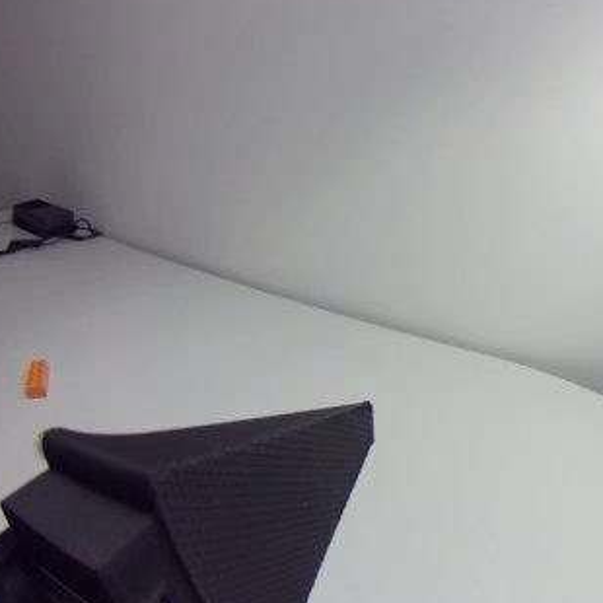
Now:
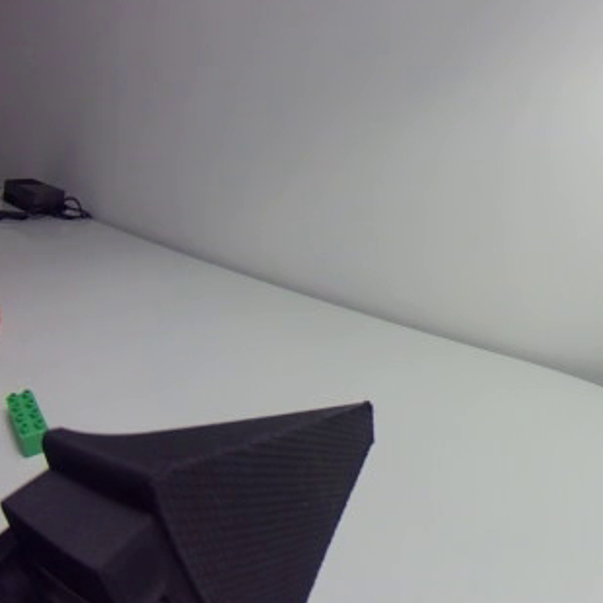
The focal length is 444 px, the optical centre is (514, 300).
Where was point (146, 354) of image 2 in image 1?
[181, 385]
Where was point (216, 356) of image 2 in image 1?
[239, 380]
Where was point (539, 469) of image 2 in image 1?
[499, 467]
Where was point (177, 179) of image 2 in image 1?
[181, 198]
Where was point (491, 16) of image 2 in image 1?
[465, 42]
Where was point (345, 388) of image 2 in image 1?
[346, 390]
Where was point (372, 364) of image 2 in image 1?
[371, 369]
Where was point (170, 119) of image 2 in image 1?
[169, 141]
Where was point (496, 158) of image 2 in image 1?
[472, 180]
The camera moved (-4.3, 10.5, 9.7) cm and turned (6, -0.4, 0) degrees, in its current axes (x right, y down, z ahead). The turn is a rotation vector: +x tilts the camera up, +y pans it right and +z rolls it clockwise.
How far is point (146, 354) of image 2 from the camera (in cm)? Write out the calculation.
In image 1: (181, 385)
Lens distortion: too large to triangulate
Depth by eye ≈ 36.4 cm
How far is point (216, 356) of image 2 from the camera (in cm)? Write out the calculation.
In image 1: (239, 380)
Lens distortion: too large to triangulate
Depth by eye ≈ 43.2 cm
